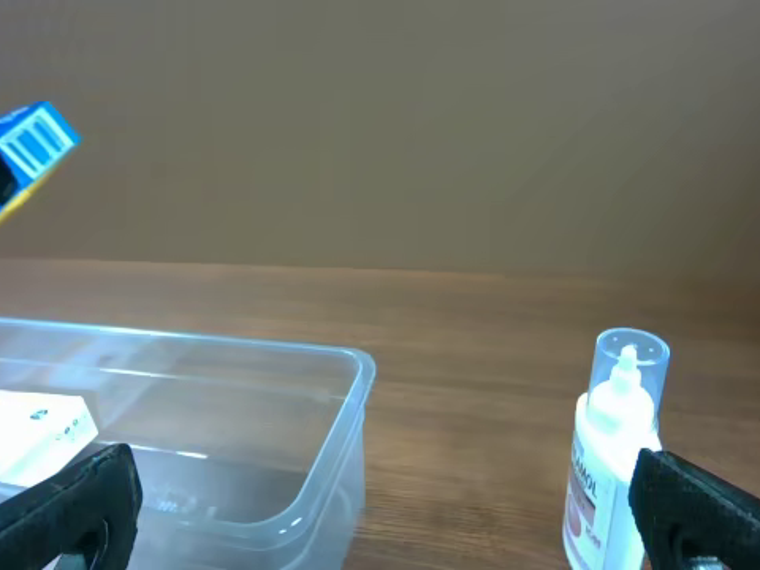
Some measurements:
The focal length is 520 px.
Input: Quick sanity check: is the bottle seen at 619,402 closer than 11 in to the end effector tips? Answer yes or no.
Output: Yes
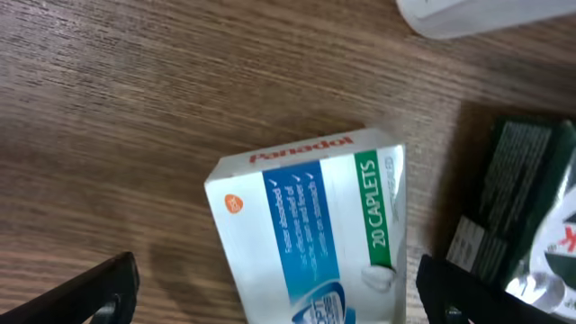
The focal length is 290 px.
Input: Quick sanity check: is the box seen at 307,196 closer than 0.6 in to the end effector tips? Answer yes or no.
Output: No
